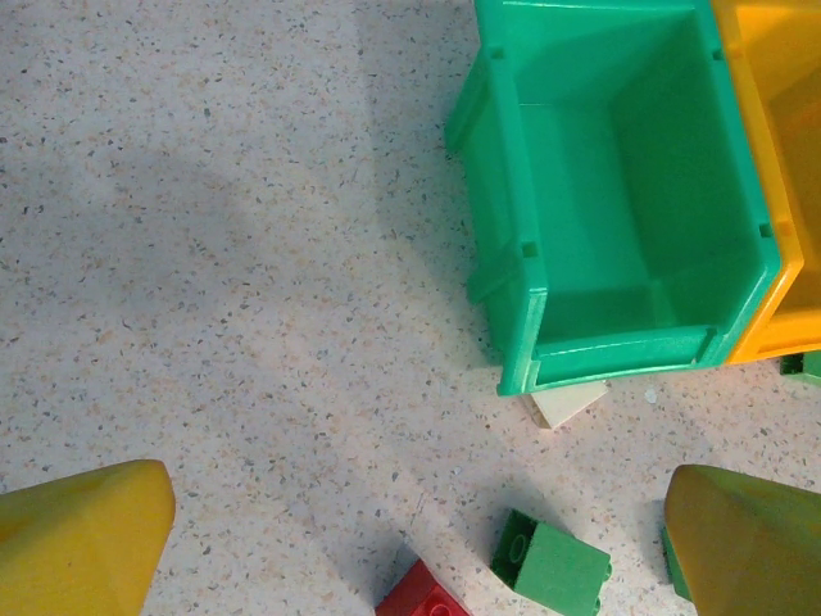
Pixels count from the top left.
1. Tell me how far into the scene the green lego @ <550, 565> sits, measured from the camera. (Unit: cm)
22.0
2. Sideways adjustment for the green lego @ <550, 565> (cm)? Use signs: + is right.
+6.0
3. left/right distance from the fingertips to the cream lego @ <568, 404>
(Unit: cm) Count right as positive.
+7.8
4. How far in front of the tool tip does the cream lego @ <568, 404> sit along the tool axis, ignoring sideways offset (cm)?
14.2
